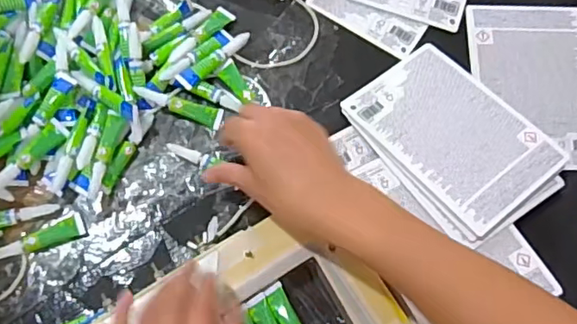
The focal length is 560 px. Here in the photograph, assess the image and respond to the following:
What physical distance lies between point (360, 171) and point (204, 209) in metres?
0.142

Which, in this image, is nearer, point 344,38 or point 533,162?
point 533,162

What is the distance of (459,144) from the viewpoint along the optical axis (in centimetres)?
49.1

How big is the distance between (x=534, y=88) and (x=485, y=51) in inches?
2.27

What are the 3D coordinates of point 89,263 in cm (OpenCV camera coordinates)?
(-17.1, 8.7, 47.3)

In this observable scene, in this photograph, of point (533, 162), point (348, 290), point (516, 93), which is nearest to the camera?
point (348, 290)

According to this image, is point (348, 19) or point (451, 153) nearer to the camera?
point (451, 153)

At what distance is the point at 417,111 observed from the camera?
0.508m

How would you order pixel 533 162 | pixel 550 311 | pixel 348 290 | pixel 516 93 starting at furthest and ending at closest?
pixel 516 93 → pixel 533 162 → pixel 348 290 → pixel 550 311

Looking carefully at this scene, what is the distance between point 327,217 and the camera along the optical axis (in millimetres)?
388

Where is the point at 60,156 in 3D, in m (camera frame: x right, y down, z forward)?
(-0.195, -0.005, 0.474)

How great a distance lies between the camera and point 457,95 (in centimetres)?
51.7

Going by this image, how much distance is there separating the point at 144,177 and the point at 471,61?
328 millimetres

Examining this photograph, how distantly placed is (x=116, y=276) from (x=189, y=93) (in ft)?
0.578

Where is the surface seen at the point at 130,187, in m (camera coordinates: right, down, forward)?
(-0.140, 0.023, 0.491)

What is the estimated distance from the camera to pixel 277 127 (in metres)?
0.398

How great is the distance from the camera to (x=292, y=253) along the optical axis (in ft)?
1.467

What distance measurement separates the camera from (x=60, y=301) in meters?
0.465

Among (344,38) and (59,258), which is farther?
(344,38)

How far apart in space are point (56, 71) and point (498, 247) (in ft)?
1.342

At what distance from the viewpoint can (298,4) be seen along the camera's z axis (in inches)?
21.82

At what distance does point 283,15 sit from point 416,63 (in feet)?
0.448

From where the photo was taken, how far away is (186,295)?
0.371m
